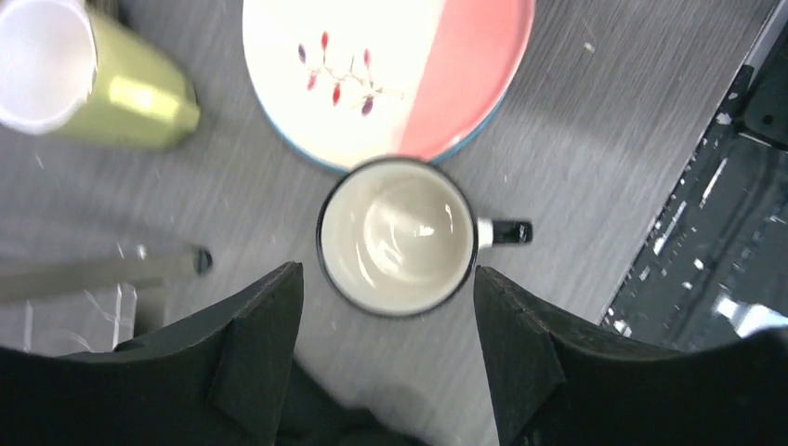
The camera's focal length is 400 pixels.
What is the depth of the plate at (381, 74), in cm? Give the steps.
Physical span ≈ 18.5 cm
Edge pixels: (254, 85), (507, 85)
Span in pixels = 507 − 254 = 253 px
Depth = focal length × physical span / span in pixels = 400 × 18.5 / 253 = 29.2 cm
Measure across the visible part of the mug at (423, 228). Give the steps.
Physical span ≈ 8.2 cm
Edge pixels: (374, 313), (451, 180)
Span in pixels = √((451 − 374)² + (313 − 180)²) = 154 px
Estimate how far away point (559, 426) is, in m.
0.073
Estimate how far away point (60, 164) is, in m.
0.364
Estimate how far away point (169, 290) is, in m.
0.346
